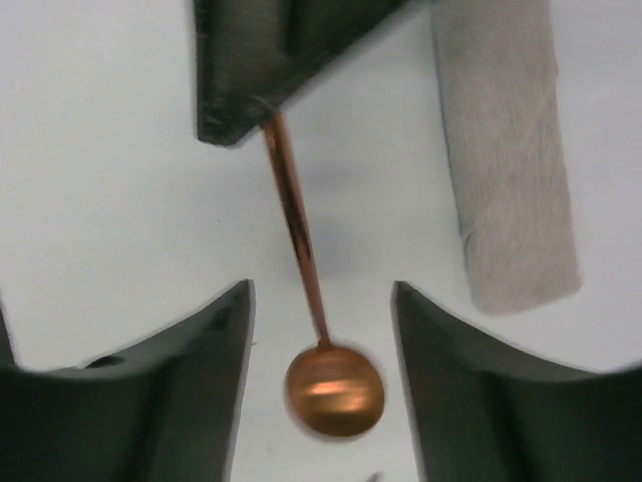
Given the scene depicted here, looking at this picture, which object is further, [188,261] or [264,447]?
[264,447]

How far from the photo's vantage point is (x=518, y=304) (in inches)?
12.64

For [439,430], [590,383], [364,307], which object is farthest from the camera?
[364,307]

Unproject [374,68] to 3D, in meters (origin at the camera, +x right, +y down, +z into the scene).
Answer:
(0.035, -0.117, 0.265)

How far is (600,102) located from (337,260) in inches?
9.94

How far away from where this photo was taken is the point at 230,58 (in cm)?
10.2

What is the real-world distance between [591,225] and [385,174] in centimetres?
21.2

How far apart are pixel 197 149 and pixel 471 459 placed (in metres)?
0.235

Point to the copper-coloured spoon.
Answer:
[298, 242]

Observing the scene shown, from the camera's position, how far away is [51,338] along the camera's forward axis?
267 mm

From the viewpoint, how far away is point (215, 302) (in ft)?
0.376

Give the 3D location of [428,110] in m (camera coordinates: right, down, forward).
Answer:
(0.077, -0.095, 0.284)

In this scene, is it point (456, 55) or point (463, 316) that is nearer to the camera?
point (456, 55)

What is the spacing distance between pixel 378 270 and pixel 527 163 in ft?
0.457

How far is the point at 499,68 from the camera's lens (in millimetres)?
262

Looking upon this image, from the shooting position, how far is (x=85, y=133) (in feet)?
0.767

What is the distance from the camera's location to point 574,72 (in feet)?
0.997

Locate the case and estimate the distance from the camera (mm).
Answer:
(507,171), 288 mm

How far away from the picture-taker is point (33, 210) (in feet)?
0.785
